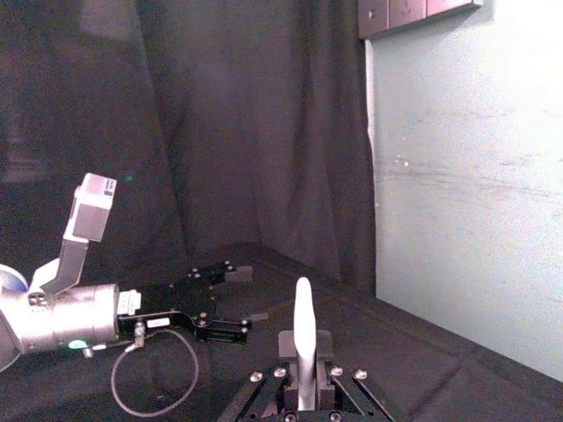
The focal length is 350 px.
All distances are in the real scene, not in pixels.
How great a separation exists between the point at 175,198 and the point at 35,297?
44.1 cm

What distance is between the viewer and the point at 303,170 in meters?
0.842

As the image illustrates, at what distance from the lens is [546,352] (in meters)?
0.665

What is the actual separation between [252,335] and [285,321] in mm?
56

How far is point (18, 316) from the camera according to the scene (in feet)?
1.008

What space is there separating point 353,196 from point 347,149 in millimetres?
125

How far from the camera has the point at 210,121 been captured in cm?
73.1

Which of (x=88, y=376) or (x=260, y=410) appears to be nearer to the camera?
(x=260, y=410)

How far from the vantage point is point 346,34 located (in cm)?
75.5

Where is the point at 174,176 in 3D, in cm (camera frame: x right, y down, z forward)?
(-22.3, -7.4, 72.6)

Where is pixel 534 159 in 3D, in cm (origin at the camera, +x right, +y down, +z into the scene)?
(43.6, -9.0, 59.1)

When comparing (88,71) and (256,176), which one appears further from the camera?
(256,176)

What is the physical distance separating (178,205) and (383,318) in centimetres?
47.3

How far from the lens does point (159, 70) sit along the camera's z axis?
0.668 m

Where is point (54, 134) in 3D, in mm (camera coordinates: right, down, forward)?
(-408, -138, 616)

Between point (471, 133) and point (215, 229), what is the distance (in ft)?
1.864

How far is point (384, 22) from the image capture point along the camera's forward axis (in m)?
0.707

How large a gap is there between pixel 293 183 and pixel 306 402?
2.323 feet

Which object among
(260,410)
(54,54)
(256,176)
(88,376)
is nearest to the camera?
(260,410)

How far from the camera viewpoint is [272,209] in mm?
833

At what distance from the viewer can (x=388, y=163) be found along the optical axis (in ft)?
2.758

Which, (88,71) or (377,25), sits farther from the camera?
(377,25)

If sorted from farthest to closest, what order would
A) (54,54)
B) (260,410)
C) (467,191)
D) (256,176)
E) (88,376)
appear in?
(256,176) → (467,191) → (54,54) → (88,376) → (260,410)
